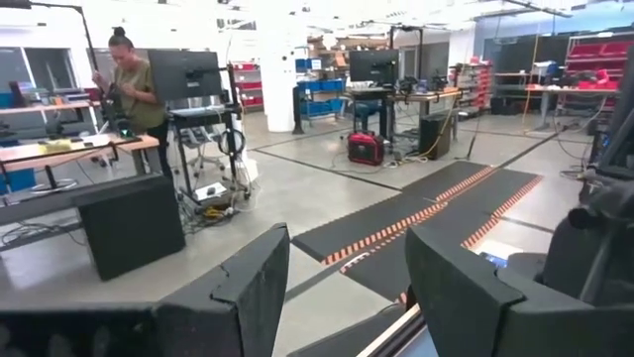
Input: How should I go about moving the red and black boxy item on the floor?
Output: Check for any attached cords first, then lift it steadily with both hands.
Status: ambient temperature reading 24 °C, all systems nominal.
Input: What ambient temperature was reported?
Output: 24 °C
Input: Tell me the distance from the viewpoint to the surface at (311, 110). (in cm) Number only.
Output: 610
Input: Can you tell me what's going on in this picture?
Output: Beyond two dark gripper fingers, a person with their hair up stands at a workbench in a large room with monitors, cables, shelves and dark floor mats.
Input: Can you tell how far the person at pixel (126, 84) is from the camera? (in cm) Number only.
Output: 265
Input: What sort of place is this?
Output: It looks like a spacious workshop or lab with a smooth grey floor.
